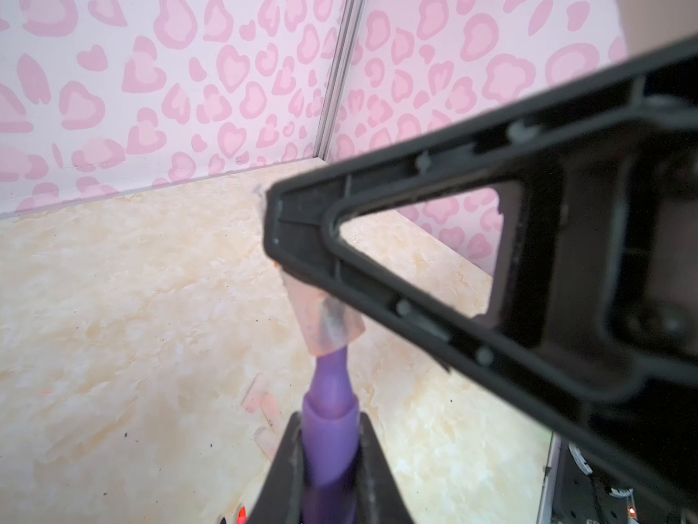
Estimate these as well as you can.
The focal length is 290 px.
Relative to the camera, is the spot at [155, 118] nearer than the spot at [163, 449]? no
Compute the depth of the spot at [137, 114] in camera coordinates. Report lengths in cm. 47.0
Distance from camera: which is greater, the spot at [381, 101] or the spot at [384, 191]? spot at [381, 101]
